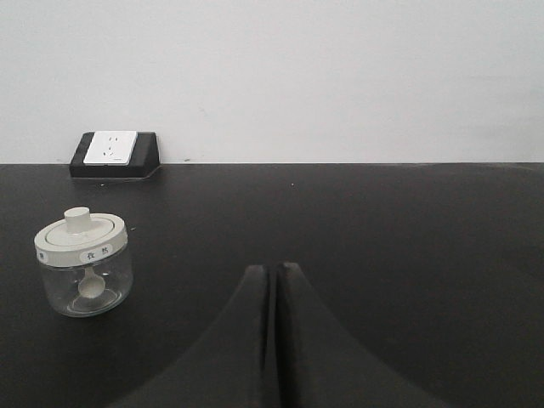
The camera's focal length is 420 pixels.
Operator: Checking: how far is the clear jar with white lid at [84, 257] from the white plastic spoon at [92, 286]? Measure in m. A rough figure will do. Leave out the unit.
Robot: 0.03
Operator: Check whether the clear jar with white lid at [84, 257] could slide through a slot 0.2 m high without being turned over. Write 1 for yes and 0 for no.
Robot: 1
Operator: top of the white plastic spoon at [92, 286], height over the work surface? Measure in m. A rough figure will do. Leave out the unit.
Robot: 0.06
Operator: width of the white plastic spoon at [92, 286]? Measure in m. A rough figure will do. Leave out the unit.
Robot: 0.02
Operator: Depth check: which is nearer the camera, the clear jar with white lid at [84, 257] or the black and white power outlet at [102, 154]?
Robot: clear jar with white lid
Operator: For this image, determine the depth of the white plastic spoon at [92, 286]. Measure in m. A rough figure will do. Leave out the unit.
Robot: 0.39
